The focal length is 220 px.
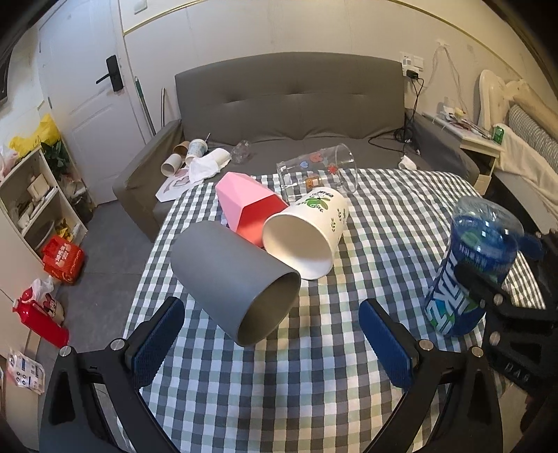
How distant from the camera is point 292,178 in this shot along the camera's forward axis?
10.11 inches

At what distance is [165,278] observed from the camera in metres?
0.226

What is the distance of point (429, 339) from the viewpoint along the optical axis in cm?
14.2

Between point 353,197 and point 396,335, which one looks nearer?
point 396,335

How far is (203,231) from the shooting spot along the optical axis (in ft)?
0.572

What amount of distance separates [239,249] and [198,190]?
9.17 inches

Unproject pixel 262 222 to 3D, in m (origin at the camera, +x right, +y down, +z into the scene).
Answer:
(-0.009, -0.017, 0.211)

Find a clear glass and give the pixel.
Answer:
[317, 171]

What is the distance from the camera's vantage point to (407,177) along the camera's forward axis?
12.14 inches

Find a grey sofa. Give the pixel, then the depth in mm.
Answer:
(289,101), 861 mm

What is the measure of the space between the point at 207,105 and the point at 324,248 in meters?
1.035

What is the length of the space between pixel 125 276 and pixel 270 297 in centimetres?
104.1

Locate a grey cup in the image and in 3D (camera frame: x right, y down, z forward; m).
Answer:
[233, 278], at (-0.025, 0.026, 0.138)

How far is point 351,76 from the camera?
0.752 m

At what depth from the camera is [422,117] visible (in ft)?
2.495

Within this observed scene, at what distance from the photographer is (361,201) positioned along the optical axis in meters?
0.279

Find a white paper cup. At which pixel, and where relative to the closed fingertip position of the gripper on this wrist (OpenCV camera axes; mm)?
(307, 229), offset (30, -42, 44)

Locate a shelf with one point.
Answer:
(31,198)

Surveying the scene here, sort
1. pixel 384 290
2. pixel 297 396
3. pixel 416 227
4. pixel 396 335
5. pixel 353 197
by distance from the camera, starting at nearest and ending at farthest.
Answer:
pixel 396 335 → pixel 297 396 → pixel 384 290 → pixel 416 227 → pixel 353 197

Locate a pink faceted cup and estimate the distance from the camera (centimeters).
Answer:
[247,206], 20.2 centimeters

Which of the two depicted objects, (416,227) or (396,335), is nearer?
(396,335)

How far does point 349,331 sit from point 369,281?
0.057 m

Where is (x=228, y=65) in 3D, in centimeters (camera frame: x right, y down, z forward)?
(-20.3, -81.8, 75.3)
